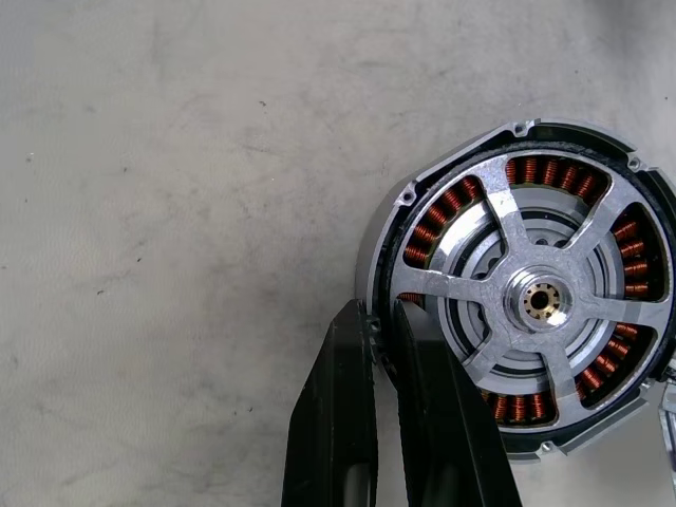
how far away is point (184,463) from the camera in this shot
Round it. Looks like 11 cm.
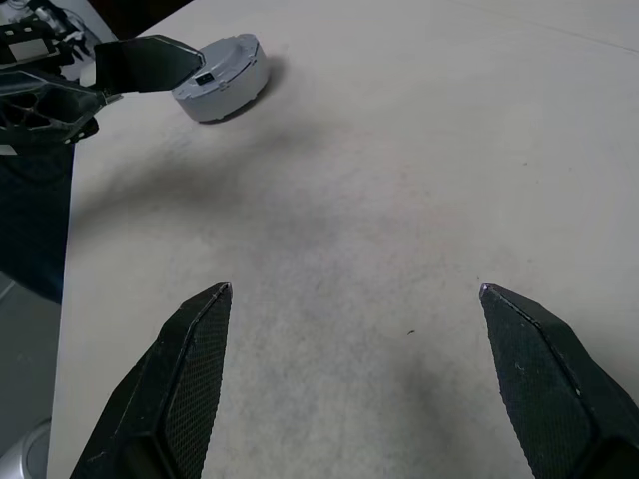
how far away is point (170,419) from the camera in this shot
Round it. Looks like 6 cm.
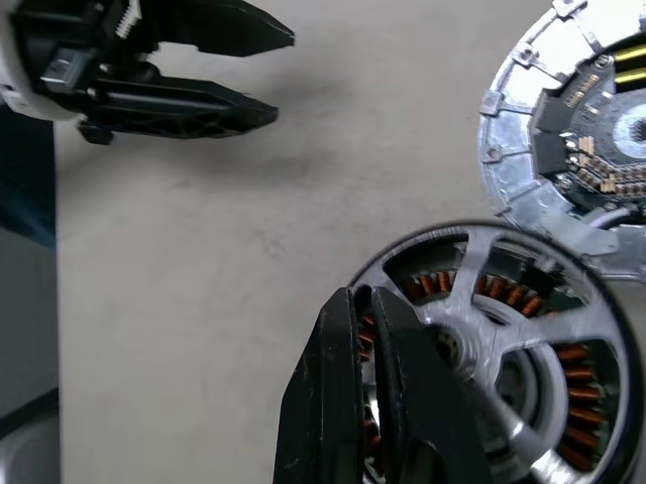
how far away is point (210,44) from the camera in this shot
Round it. Looks like 20 cm.
